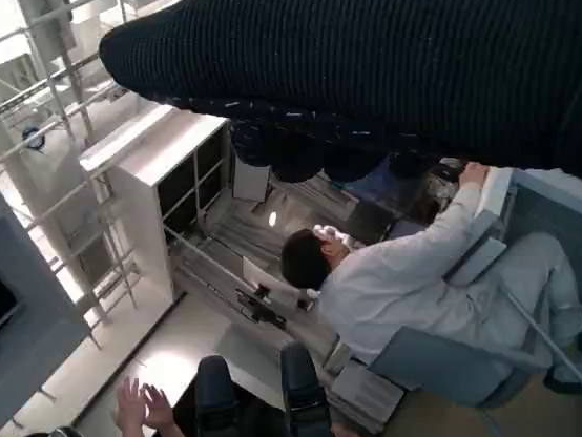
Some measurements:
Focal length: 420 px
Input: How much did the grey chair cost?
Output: Can't tell from the photo.
Input: How far off is the spot at (214, 88) from whoever took this picture?
Output: 3 in
Input: For this photo, is the spot at (406, 115) or the seated person @ (403, 275) closer to the camera?
Output: The spot at (406, 115)
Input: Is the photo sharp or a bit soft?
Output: The photo is a bit soft, with fine details blurred.
Input: what's the real distance the spot at (214, 88) to the seated person @ (403, 275)
Output: 36 in
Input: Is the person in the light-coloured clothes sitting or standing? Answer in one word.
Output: Sitting
